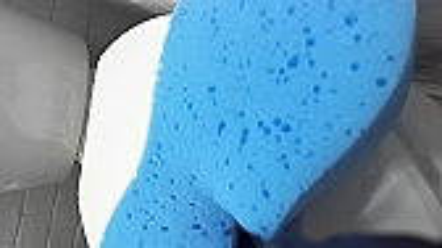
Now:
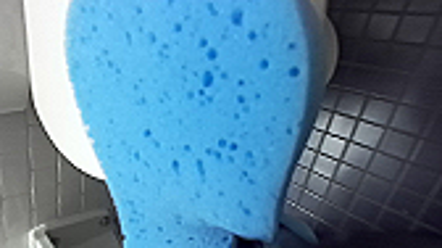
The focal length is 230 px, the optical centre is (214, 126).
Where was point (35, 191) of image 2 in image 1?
out of view
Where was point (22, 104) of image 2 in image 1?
[61, 177]
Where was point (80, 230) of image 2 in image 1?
out of view
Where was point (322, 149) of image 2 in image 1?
out of view
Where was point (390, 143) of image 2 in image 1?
out of view
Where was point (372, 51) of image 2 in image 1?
out of view
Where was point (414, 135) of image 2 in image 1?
out of view
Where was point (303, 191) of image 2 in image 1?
out of view
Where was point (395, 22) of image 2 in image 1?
out of view
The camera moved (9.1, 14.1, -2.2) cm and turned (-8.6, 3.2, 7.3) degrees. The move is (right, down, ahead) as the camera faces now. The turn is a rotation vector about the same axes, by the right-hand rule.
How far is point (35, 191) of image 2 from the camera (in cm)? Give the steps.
Same point in image 1: out of view, so can't triangulate
Depth by eye ≈ 79.7 cm
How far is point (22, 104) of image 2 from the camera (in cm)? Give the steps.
Same point in image 1: (61, 177)
Lens distortion: small
Without the rotation = (61, 177) rotated by (8.6, -3.2, -7.3) degrees = (52, 163)
Parallax in y = 163 − 104 = 59 px
Pixels from centre = 163 − 126 = 37 px
Depth = (focal length × move down − pixels from centre × move ahead) / parallax = (230 × 14.1 − 37 × (-2.2)) / 59 = (3243 − (-81.4)) / 59 = 3324.4 / 59 = 56.3 cm
